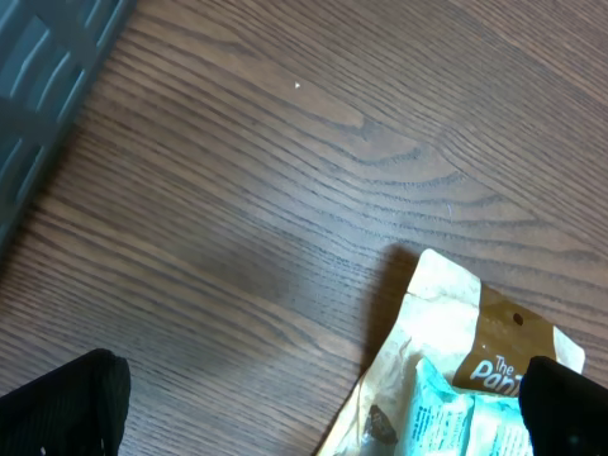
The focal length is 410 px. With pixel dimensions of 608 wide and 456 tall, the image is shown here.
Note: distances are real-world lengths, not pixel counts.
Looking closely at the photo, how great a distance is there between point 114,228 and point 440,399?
0.635 ft

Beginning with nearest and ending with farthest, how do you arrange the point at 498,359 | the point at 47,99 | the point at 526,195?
the point at 47,99
the point at 498,359
the point at 526,195

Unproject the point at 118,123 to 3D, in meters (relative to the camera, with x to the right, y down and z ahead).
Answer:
(-0.100, -0.056, 0.225)

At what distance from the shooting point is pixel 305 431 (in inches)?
9.64

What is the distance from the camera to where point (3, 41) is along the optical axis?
11.8 cm

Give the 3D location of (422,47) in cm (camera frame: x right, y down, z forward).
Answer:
(7.2, -11.0, 24.8)

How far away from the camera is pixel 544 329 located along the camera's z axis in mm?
250

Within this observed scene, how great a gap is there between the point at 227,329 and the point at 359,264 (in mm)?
85

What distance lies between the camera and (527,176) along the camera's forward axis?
26.1 centimetres

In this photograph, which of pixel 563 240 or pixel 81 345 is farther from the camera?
pixel 563 240

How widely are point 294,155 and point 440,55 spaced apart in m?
0.111

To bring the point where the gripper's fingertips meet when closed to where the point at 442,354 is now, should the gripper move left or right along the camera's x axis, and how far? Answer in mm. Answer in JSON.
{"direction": "right", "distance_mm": 71}

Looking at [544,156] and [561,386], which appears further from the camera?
[544,156]

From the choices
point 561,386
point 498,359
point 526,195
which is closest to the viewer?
point 561,386

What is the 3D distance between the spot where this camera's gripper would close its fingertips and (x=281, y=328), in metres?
0.148

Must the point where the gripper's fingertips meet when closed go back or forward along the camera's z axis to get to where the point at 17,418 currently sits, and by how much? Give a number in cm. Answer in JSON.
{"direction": "back", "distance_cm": 2.9}

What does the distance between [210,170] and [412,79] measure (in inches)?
5.21

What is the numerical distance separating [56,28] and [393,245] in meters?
0.192

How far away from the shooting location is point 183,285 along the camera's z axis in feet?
0.762

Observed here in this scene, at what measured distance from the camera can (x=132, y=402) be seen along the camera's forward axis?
23.0 cm

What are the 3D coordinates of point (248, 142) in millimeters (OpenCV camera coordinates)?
(-31, -49, 235)

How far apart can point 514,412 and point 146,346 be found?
0.671ft

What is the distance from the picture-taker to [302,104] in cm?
23.9

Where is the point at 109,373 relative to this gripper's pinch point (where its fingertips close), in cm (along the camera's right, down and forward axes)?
(-4.6, -0.1, -0.2)

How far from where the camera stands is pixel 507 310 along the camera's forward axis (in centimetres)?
23.7

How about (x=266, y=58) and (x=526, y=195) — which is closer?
(x=266, y=58)

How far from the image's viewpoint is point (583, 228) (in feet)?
0.880
